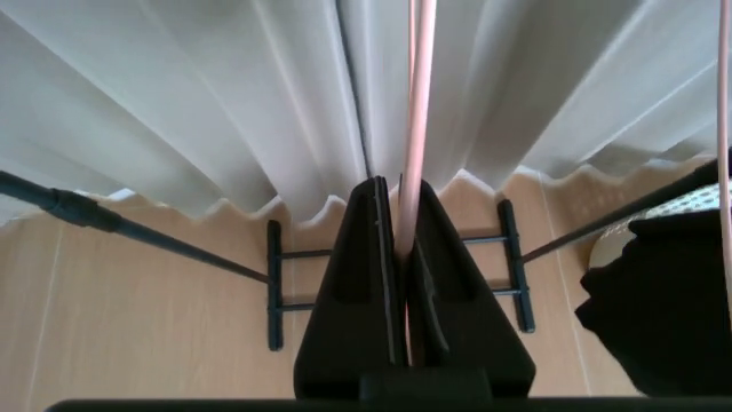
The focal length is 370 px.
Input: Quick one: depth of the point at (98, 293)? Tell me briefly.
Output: Measured from the camera, the point at (98, 293) is 4.2 ft away.
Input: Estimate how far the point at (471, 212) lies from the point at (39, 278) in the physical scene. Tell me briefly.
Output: Measured point to point, the point at (39, 278) and the point at (471, 212) are 5.1 ft apart.
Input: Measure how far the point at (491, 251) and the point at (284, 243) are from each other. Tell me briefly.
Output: The real-world distance between the point at (491, 251) and the point at (284, 243) is approximately 2.2 ft.
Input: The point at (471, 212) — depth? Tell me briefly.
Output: Looking through the camera, the point at (471, 212) is about 4.0 ft away.
